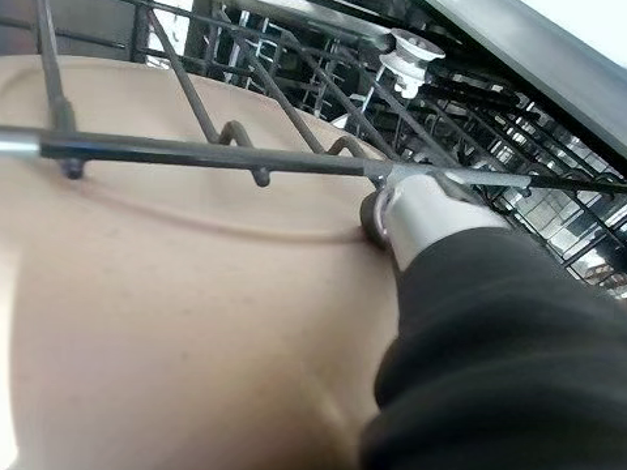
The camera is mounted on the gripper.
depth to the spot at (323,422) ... 3.1 in
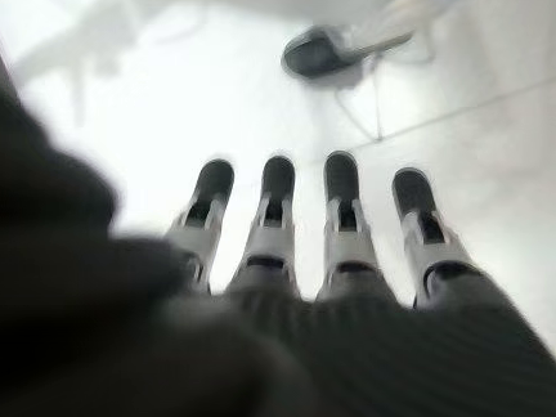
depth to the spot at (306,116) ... 23.0 in
